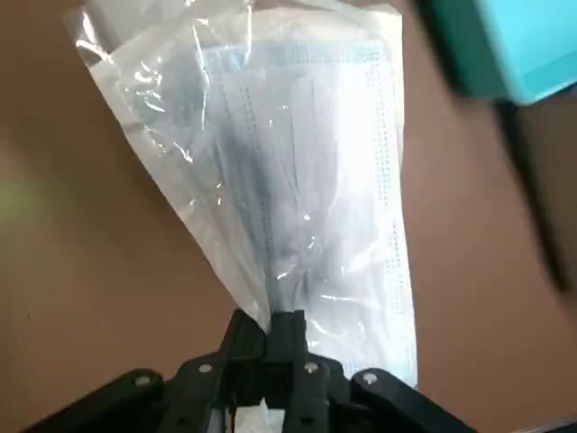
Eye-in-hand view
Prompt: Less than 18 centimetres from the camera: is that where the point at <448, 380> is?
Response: no

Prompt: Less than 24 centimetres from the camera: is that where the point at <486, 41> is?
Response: no

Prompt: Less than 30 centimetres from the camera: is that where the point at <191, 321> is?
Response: no

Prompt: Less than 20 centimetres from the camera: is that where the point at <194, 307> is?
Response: no

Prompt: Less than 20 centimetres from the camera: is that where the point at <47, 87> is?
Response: no

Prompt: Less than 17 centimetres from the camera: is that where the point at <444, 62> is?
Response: no

